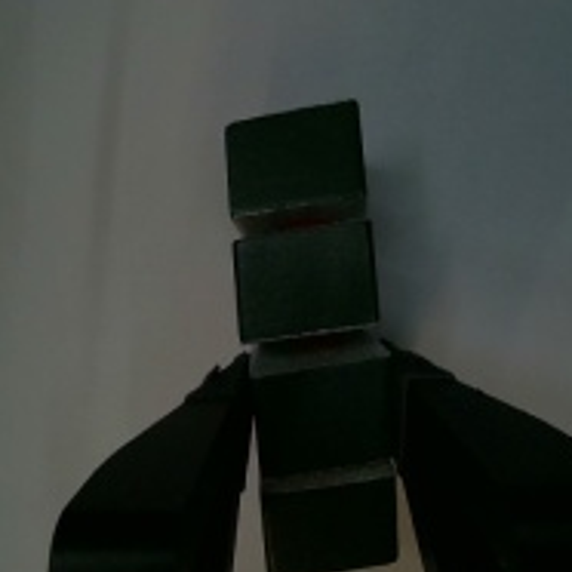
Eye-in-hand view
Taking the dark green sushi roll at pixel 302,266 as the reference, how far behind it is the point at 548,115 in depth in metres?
0.040
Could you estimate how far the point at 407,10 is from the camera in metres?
0.159
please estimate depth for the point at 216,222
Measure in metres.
0.183
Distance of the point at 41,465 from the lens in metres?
0.218
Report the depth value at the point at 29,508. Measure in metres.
0.222
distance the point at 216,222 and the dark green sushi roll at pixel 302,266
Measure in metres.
0.080
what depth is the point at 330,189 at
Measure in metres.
0.110
